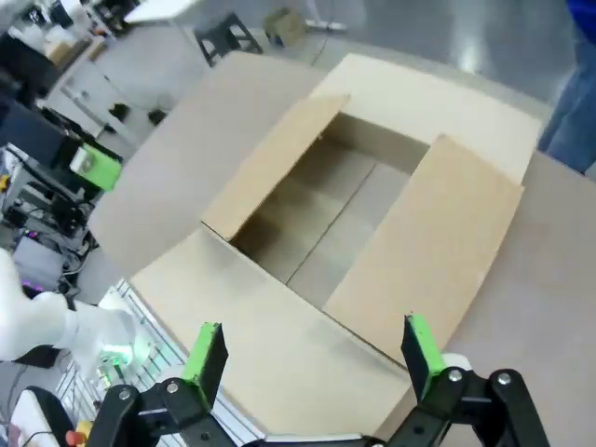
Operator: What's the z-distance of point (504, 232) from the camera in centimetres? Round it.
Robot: 32
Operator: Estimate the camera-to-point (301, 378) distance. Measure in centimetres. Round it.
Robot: 31
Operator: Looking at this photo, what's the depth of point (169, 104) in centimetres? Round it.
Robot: 232
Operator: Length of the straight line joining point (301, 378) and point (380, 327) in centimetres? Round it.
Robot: 9
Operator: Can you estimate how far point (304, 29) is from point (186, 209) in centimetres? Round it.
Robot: 200
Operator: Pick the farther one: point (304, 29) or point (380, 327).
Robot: point (304, 29)
